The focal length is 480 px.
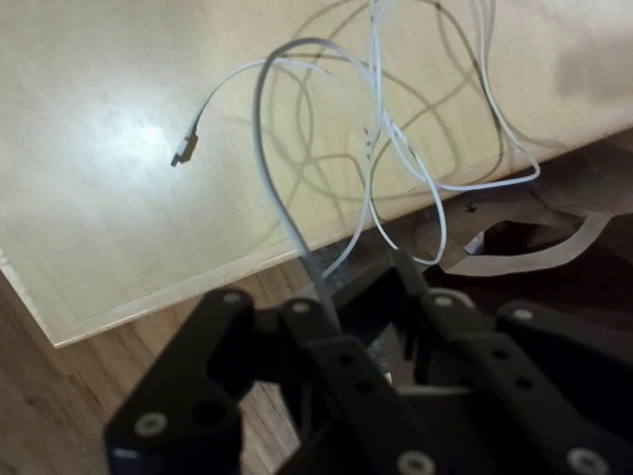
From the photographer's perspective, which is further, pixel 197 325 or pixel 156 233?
pixel 156 233

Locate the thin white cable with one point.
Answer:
[261, 159]

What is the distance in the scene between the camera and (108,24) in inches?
15.39

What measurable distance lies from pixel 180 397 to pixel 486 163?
0.369 meters

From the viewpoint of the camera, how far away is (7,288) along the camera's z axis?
136.7 centimetres

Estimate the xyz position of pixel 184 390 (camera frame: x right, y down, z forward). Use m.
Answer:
(-0.026, 0.030, 0.093)

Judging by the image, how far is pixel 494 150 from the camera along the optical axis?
0.403 meters

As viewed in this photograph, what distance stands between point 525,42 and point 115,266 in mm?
407

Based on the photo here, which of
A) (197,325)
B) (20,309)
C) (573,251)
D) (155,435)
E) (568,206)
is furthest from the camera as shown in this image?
(20,309)

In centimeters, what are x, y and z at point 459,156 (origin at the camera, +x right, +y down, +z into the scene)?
(11.9, -6.8, 40.7)

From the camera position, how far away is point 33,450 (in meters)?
1.597

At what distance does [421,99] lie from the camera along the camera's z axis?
39.4 centimetres

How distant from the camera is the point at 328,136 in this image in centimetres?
40.9

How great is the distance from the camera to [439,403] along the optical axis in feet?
0.307

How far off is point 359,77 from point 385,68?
0.069ft

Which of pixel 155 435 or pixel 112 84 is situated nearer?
pixel 155 435

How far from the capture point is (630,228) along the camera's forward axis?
1.501 feet

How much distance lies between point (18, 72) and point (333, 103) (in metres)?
0.273
